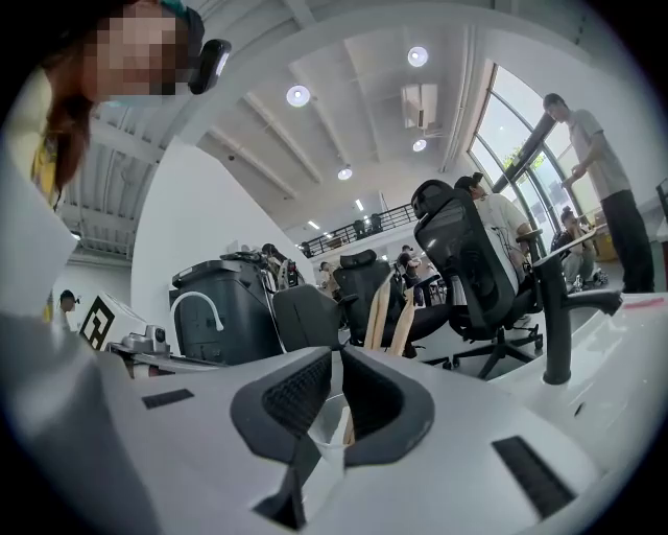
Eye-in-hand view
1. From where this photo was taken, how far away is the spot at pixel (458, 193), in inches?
22 inches
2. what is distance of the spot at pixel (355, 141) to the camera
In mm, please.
4438 millimetres
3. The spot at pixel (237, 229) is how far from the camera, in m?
2.43 metres
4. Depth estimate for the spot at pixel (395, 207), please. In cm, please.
581 centimetres
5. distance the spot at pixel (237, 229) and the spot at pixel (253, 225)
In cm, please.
44 centimetres
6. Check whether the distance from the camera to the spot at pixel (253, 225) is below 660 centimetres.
yes
